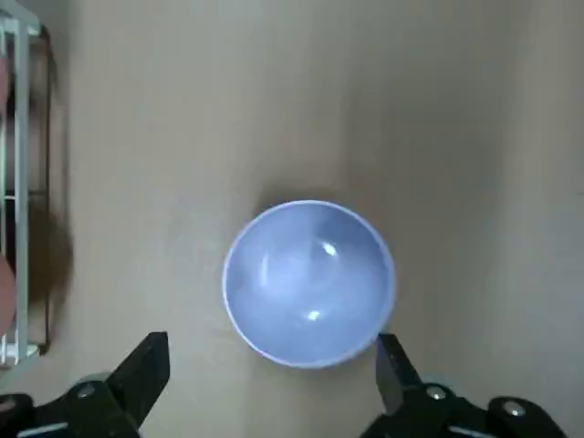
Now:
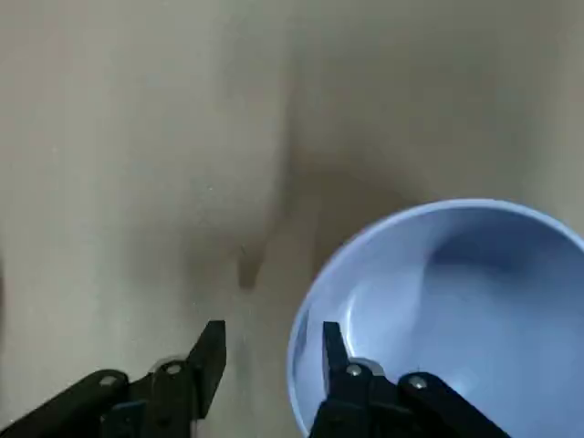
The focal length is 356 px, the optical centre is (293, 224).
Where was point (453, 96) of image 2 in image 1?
[326, 147]
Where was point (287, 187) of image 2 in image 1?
[235, 199]
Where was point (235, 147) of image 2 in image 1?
[206, 177]
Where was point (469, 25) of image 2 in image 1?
[333, 109]
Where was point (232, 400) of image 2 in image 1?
[205, 328]
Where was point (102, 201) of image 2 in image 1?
[131, 207]
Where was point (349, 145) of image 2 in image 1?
[270, 175]
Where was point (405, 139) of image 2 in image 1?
[301, 171]
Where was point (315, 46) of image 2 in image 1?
[249, 122]
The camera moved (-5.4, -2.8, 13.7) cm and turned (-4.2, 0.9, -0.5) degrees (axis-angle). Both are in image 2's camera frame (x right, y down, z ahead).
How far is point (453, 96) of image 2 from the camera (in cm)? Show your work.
In image 1: (326, 147)
Lens distortion: small
With the camera's turn undone = (326, 147) rotated by (4.2, -0.9, 0.5) degrees = (322, 120)
Disparity in x = 322 - 453 = -131 px
Pixels from centre = 322 - 293 = 29 px
Depth = (focal length * move right - pixels from centre * move ahead) / disparity = (356 * (-5.4) - 29 * 13.7) / (-131) = (-1922.4 - 397.3) / (-131) = -2319.7 / (-131) = 17.7 cm
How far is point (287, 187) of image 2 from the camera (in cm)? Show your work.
In image 1: (235, 199)
Lens distortion: small
With the camera's turn undone = (235, 199) rotated by (4.2, -0.9, 0.5) degrees = (229, 172)
Disparity in x = 229 - 287 = -58 px
Pixels from centre = 229 - 293 = -64 px
Depth = (focal length * move right - pixels from centre * move ahead) / disparity = (356 * (-5.4) - (-64) * 13.7) / (-58) = (-1922.4 - (-876.8)) / (-58) = -1045.6 / (-58) = 18.0 cm
